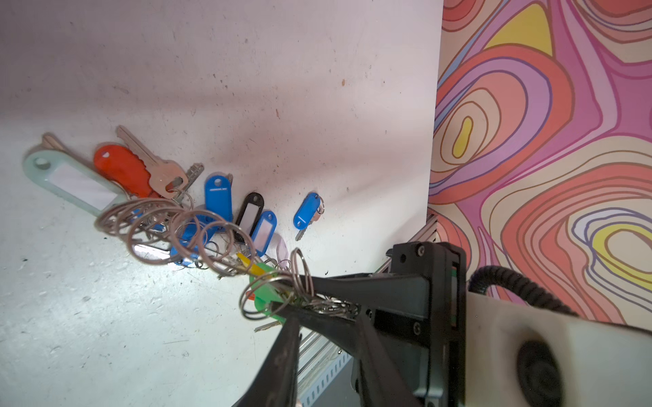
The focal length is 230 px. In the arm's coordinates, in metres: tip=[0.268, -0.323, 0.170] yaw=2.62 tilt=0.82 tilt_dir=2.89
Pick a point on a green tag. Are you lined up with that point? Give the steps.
Green tag: pixel (267, 294)
Where the gripper would land, going straight down: (195, 226)
Offset right in the image ≈ 0.001 m
Offset up in the image ≈ -0.008 m
Image right, in the arm's axes = (cos(yaw), sin(yaw)) = (cos(2.62), sin(2.62)) = (-0.867, 0.498)
Image up, in the arm's axes = (-sin(yaw), cos(yaw)) = (-0.498, -0.867)
Move = offset right * image right + offset up * image up = 0.001 * (-0.867, 0.498) + (-0.008) * (-0.498, -0.867) = (0.003, 0.007) m
Target = tip + move = (0.268, -0.323) + (0.003, 0.007) = (0.271, -0.316) m
Distance to move = sqrt(0.003^2 + 0.007^2) = 0.008 m
Lined up (within 0.02 m)? 0.008 < 0.02, so yes
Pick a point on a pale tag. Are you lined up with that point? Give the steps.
Pale tag: pixel (70, 181)
Where the gripper would land, going straight down: (195, 226)
Offset right in the image ≈ -0.064 m
Offset up in the image ≈ 0.047 m
Image right, in the arm's axes = (cos(yaw), sin(yaw)) = (cos(2.62), sin(2.62)) = (-0.867, 0.498)
Image up, in the arm's axes = (-sin(yaw), cos(yaw)) = (-0.498, -0.867)
Move = offset right * image right + offset up * image up = -0.064 * (-0.867, 0.498) + 0.047 * (-0.498, -0.867) = (0.032, -0.073) m
Target = tip + move = (0.268, -0.323) + (0.032, -0.073) = (0.300, -0.396) m
Distance to move = sqrt(0.032^2 + (-0.073)^2) = 0.080 m
Lined up (within 0.02 m)? 0.080 >= 0.02, so no
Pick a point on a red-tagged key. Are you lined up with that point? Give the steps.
Red-tagged key: pixel (121, 169)
Where the gripper would land, going straight down: (195, 226)
Offset right in the image ≈ -0.039 m
Offset up in the image ≈ 0.052 m
Image right, in the arm's axes = (cos(yaw), sin(yaw)) = (cos(2.62), sin(2.62)) = (-0.867, 0.498)
Image up, in the arm's axes = (-sin(yaw), cos(yaw)) = (-0.498, -0.867)
Move = offset right * image right + offset up * image up = -0.039 * (-0.867, 0.498) + 0.052 * (-0.498, -0.867) = (0.008, -0.065) m
Target = tip + move = (0.268, -0.323) + (0.008, -0.065) = (0.276, -0.388) m
Distance to move = sqrt(0.008^2 + (-0.065)^2) = 0.065 m
Lined up (within 0.02 m)? 0.065 >= 0.02, so no
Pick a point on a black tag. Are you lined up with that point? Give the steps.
Black tag: pixel (251, 211)
Where the gripper would land, going straight down: (195, 226)
Offset right in the image ≈ 0.051 m
Offset up in the image ≈ 0.003 m
Image right, in the arm's axes = (cos(yaw), sin(yaw)) = (cos(2.62), sin(2.62)) = (-0.867, 0.498)
Image up, in the arm's axes = (-sin(yaw), cos(yaw)) = (-0.498, -0.867)
Move = offset right * image right + offset up * image up = 0.051 * (-0.867, 0.498) + 0.003 * (-0.498, -0.867) = (-0.046, 0.023) m
Target = tip + move = (0.268, -0.323) + (-0.046, 0.023) = (0.222, -0.300) m
Distance to move = sqrt((-0.046)^2 + 0.023^2) = 0.051 m
Lined up (within 0.02 m)? 0.051 >= 0.02, so no
